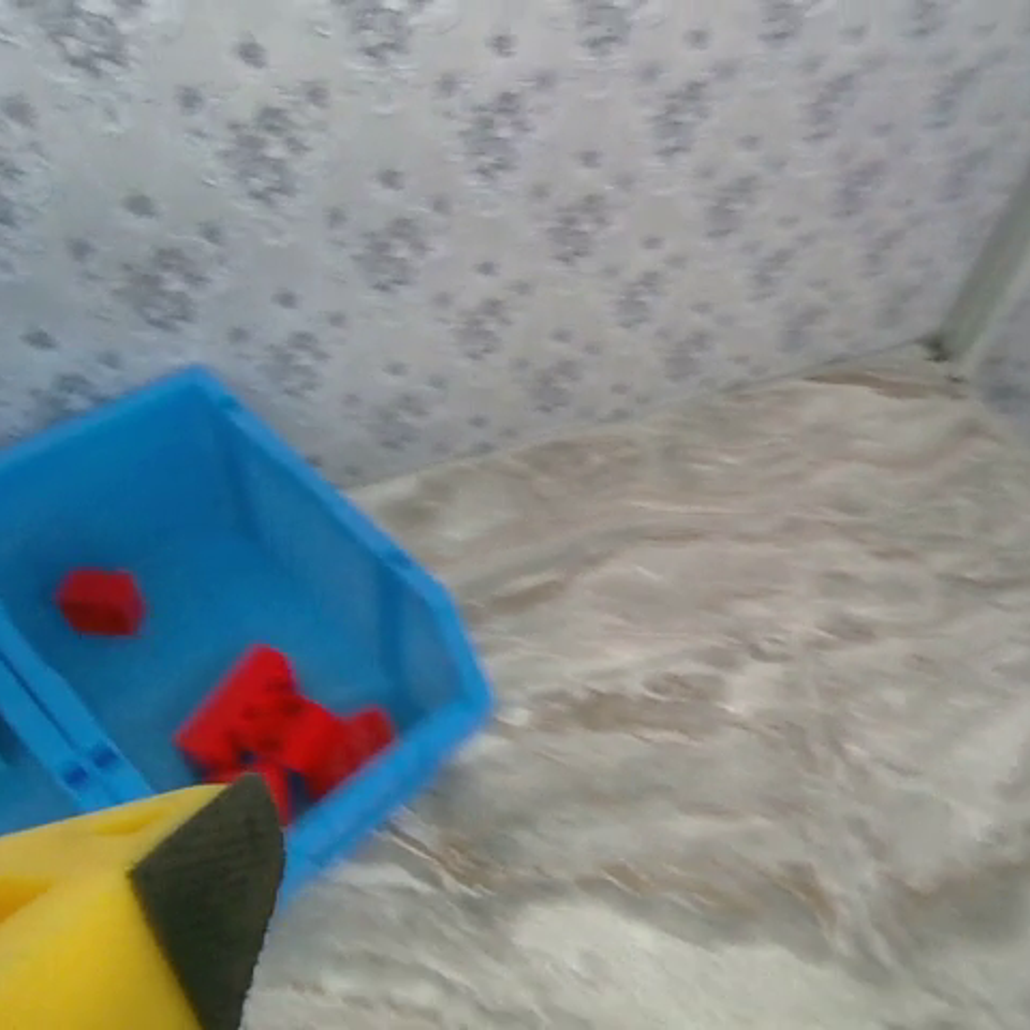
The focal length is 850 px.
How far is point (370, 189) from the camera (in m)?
0.43
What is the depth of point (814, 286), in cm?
67.8
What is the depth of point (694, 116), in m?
0.50
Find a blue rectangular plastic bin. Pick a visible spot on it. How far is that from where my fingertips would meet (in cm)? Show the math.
Where the fingertips would meet: pixel (653, 833), depth ≈ 9.3 cm
Blue rectangular plastic bin: pixel (170, 488), depth ≈ 47.1 cm
Ahead = object depth - fingertip depth = 47.1 - 9.3 = 37.8 cm
Right of the fingertips ≈ -26.6 cm
Down from the fingertips ≈ -5.1 cm
Straight-line distance = sqrt(ahead^2 + right^2 + down^2) = sqrt(37.8^2 + (-26.6)^2 + (-5.1)^2) = 46.5 cm
